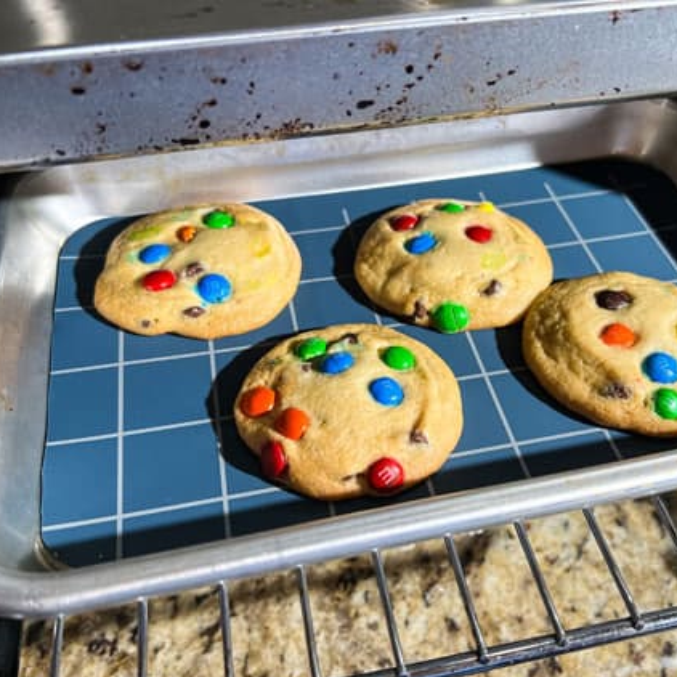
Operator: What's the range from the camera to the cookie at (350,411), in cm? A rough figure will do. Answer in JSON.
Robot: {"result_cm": 39}
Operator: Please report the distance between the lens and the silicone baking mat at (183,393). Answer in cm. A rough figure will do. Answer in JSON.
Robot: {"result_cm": 41}
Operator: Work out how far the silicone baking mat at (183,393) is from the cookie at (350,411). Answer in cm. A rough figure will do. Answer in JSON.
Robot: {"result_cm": 7}
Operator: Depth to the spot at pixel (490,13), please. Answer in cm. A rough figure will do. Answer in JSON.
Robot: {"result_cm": 28}
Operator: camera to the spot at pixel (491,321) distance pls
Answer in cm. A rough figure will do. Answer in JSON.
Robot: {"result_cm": 43}
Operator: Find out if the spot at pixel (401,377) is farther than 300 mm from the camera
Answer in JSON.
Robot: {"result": true}
